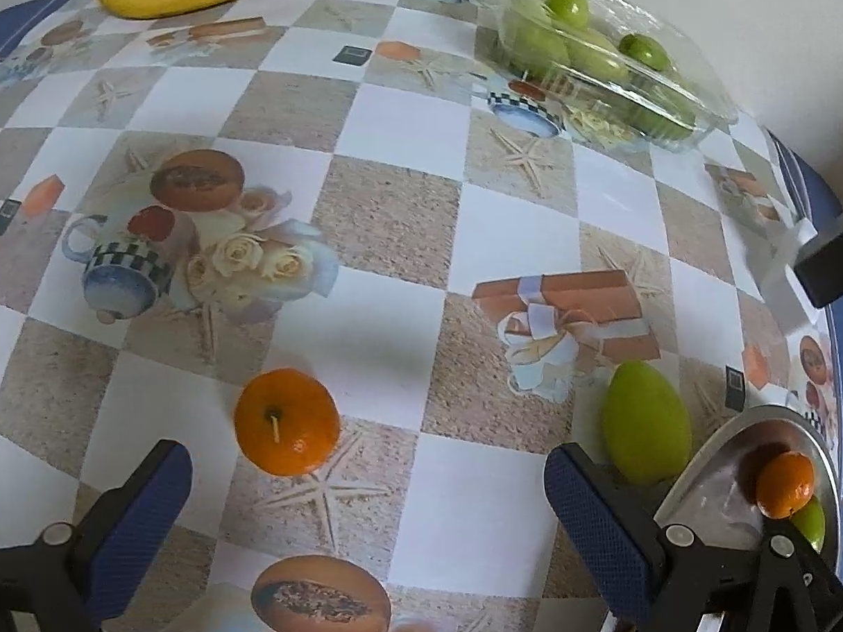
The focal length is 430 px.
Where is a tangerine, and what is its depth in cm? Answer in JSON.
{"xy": [288, 422], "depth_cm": 13.1}
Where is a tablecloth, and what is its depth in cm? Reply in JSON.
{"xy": [392, 219], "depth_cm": 19.3}
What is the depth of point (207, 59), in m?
0.233
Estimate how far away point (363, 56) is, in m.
0.238
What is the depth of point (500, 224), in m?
0.195
